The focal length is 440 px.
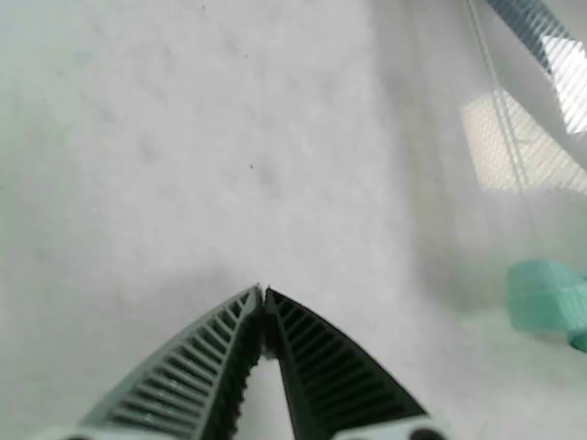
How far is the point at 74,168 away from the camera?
16.0 cm

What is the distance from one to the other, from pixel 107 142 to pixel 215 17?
6.3cm

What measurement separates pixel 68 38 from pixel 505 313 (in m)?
0.19

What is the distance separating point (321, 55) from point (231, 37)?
0.04 metres

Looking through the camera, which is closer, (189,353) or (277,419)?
(189,353)

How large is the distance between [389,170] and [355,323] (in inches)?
2.09

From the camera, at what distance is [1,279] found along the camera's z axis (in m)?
0.15

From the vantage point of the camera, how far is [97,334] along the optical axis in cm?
14.8

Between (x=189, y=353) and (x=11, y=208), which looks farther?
(x=11, y=208)

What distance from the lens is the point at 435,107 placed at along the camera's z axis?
15.4 centimetres

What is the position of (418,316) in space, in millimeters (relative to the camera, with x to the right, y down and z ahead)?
(40, 31, 142)

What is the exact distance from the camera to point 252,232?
0.15m

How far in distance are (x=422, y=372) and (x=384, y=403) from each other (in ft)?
0.19

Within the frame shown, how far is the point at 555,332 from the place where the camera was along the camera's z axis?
0.14m

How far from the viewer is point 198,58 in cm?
16.5

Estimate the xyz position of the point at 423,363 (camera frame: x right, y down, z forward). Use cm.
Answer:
(4.1, 4.5, 13.8)

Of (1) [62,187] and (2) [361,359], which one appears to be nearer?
(2) [361,359]

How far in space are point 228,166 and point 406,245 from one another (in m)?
0.07

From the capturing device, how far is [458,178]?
0.15 m

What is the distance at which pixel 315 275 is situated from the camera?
14.6 centimetres

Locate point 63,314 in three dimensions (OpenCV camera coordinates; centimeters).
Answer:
(-7.9, 3.3, 15.0)
